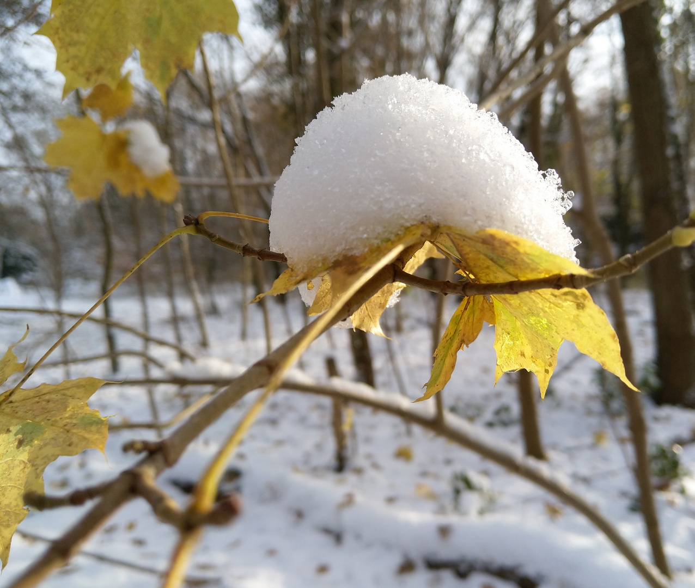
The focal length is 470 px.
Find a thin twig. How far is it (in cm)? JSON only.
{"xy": [234, 245], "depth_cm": 16.1}
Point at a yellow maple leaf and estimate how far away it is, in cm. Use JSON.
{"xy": [529, 311], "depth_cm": 16.3}
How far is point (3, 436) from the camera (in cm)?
17.3
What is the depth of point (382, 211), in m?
0.154
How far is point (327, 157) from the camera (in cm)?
17.1
